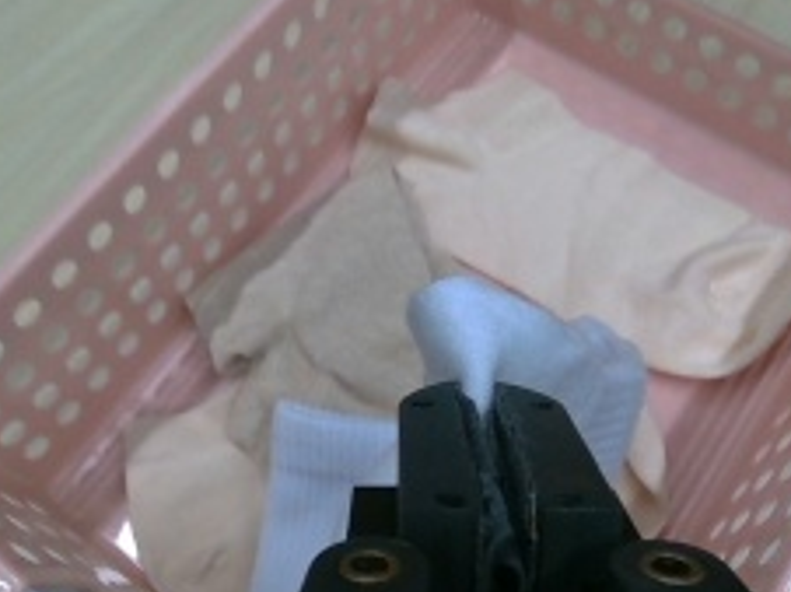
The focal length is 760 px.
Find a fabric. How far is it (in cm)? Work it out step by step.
Position in the image: (554, 208)
Edges: (379, 102), (774, 335)
Span in the image = sqrt((774 - 379)^2 + (335 - 102)^2) = 459 px
Real span ≈ 17.1 cm
Depth = focal length * real span / span in the image = 760 * 17.1 / 459 = 28.3 cm
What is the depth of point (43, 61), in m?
0.330
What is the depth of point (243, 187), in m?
0.268
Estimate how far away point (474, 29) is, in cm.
32.4
